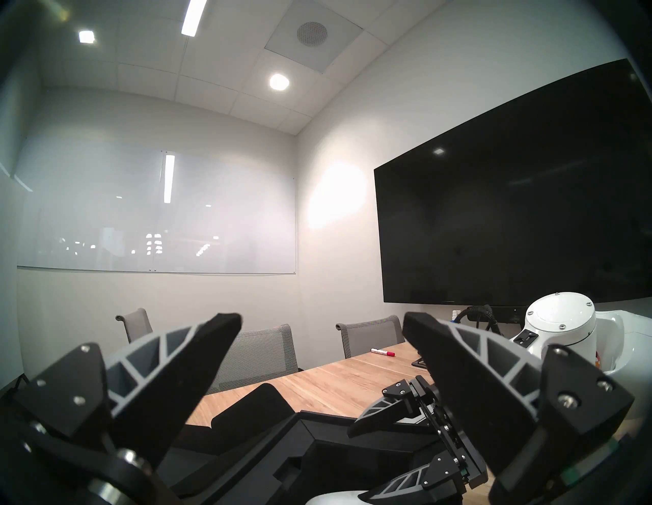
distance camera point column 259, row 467 0.8 ft.
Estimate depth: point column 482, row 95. 4.1 ft.
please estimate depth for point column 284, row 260 9.4 ft.
